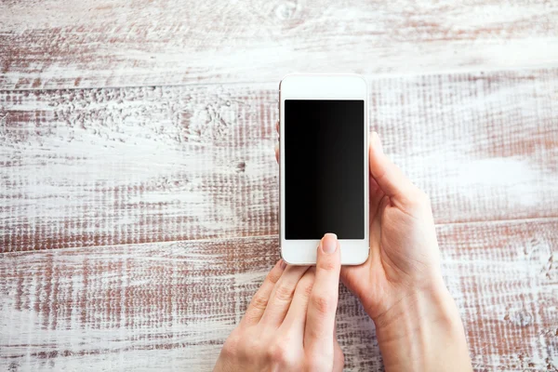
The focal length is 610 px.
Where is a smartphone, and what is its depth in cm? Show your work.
Position in the image: (324, 166)
Endpoints: (314, 262), (324, 74)
Size in the image = √((324 − 314)² + (262 − 74)²) = 188 px
True size ≈ 12.3 cm
Distance = focal length × true size / size in the image = 610 × 12.3 / 188 = 39.9 cm
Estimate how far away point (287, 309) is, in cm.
39.8
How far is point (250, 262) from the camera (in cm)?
43.2
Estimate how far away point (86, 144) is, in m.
0.440
